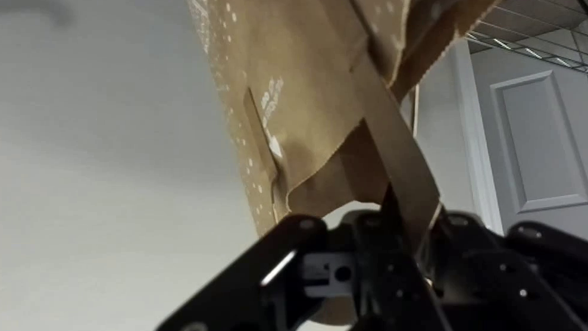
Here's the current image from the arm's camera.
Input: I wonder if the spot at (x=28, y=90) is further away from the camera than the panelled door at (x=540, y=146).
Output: No
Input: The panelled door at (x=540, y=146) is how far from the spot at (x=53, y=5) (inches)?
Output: Roughly 62.6 inches
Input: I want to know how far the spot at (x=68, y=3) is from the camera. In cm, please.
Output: Roughly 64.9 centimeters
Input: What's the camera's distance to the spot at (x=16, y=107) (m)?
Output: Roughly 0.555 meters
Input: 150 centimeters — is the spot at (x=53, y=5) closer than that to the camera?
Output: Yes
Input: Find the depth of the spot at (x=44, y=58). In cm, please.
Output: Roughly 59.7 centimeters
